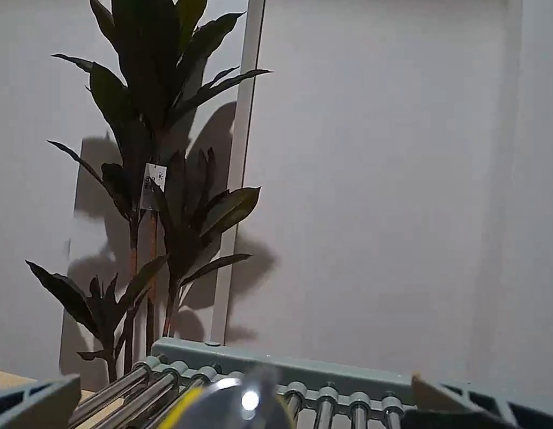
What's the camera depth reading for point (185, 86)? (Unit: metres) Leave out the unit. 1.51
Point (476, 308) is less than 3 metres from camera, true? Yes.
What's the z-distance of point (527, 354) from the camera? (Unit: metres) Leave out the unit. 1.43
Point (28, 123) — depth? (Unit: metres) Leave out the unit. 1.85
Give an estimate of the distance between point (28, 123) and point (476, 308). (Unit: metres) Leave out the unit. 1.67
